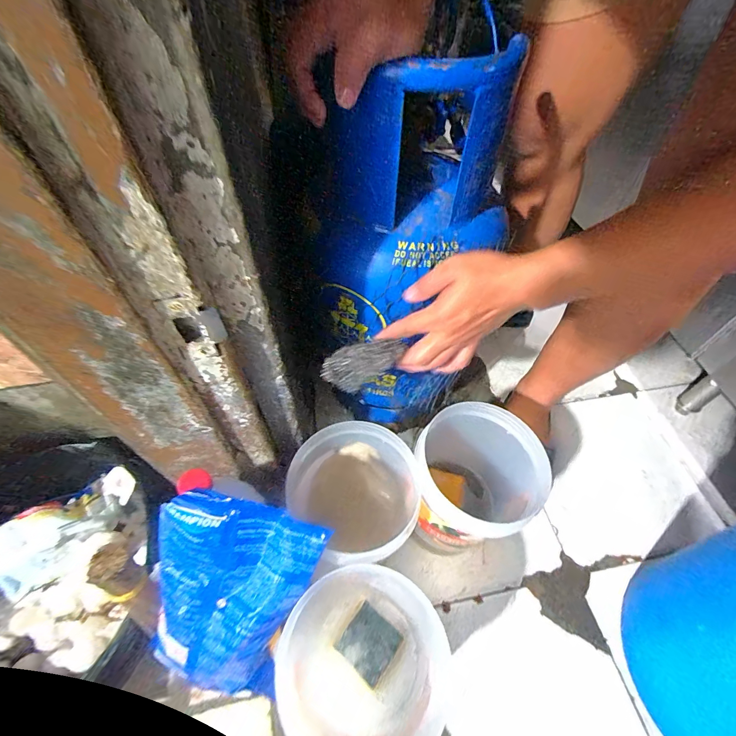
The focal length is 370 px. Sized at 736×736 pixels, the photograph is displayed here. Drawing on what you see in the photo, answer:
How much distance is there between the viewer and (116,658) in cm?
48.2

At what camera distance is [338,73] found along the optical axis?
0.976 ft

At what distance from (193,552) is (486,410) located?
1.249 ft

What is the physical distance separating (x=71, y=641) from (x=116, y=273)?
26.83 inches

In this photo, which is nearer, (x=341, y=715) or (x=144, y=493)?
(x=341, y=715)

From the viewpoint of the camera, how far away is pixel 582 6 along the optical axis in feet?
1.31

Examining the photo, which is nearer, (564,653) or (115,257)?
(115,257)

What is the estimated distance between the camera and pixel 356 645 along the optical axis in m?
0.50

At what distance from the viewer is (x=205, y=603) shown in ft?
1.29

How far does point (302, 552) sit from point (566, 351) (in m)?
0.47

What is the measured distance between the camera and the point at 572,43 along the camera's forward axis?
0.42 meters

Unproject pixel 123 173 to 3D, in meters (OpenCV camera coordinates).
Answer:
(-0.135, -0.107, 0.204)

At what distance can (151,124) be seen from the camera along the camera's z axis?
20.6 cm

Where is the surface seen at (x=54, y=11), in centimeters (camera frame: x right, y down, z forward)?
(-12.9, -14.6, 15.2)

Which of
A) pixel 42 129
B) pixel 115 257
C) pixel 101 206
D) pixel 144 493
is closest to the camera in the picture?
pixel 42 129

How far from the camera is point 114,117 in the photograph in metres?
0.19

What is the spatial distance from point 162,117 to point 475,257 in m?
0.27

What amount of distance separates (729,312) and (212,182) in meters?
0.81

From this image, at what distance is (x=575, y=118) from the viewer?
48.6 centimetres

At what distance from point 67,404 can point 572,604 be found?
0.84 m

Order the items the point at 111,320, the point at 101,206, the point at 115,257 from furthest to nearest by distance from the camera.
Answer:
the point at 111,320
the point at 115,257
the point at 101,206

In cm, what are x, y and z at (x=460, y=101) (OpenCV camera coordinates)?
(10.9, -31.6, 44.0)

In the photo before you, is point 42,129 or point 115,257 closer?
point 42,129
